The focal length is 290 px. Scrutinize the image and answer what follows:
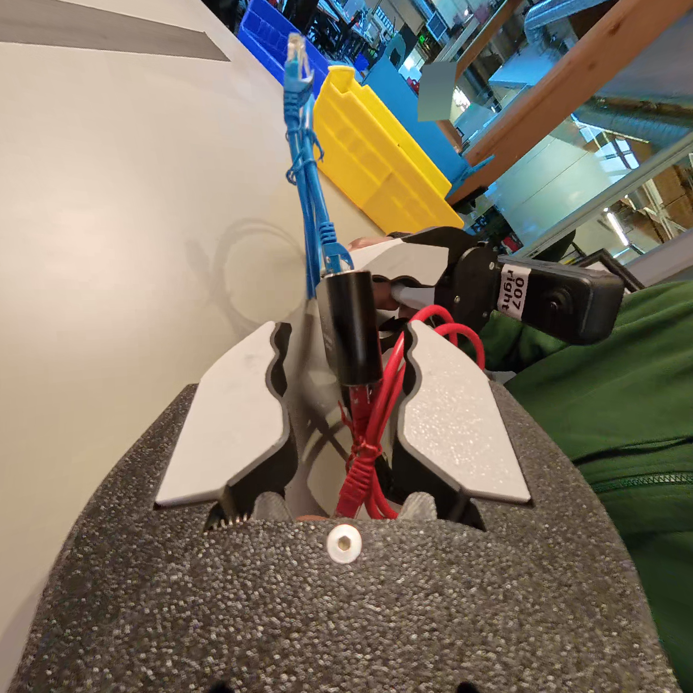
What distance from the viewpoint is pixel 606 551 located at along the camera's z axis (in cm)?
5.2

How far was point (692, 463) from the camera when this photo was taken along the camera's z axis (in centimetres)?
23.7

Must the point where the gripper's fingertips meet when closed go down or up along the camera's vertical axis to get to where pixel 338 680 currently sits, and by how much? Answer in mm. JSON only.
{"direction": "down", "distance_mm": 53}

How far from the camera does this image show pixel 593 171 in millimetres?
3185

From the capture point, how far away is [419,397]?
0.279ft

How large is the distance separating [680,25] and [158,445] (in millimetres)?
4933

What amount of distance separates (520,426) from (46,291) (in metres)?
0.20

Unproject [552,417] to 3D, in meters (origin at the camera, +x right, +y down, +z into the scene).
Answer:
(0.243, 0.084, 0.344)

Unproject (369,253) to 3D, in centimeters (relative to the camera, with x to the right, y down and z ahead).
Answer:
(1.4, -5.6, 17.7)

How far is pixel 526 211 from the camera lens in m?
3.62

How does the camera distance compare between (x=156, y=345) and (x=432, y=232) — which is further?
(x=432, y=232)

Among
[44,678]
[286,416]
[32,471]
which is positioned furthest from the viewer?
[32,471]

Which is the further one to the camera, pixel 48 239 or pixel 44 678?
pixel 48 239

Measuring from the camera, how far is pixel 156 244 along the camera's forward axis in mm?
192

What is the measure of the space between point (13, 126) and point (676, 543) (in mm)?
522

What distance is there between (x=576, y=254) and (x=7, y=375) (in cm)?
481.9

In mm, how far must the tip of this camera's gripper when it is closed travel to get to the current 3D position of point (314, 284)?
53

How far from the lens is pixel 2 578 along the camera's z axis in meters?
0.09

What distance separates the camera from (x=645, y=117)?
3.16 meters

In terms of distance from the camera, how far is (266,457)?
0.223 feet

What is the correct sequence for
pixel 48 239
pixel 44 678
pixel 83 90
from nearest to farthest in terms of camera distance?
pixel 44 678
pixel 48 239
pixel 83 90

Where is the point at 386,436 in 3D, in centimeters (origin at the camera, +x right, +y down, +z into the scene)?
(3.4, 7.7, 24.7)

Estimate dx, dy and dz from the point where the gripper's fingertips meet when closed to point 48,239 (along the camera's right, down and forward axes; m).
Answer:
(-0.154, -0.045, 0.007)

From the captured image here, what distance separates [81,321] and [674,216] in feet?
19.43

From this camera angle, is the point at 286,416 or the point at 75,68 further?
the point at 75,68

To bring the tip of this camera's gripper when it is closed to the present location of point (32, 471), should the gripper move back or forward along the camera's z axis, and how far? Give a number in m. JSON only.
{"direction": "back", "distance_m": 0.036}

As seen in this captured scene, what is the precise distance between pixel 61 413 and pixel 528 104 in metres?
1.92
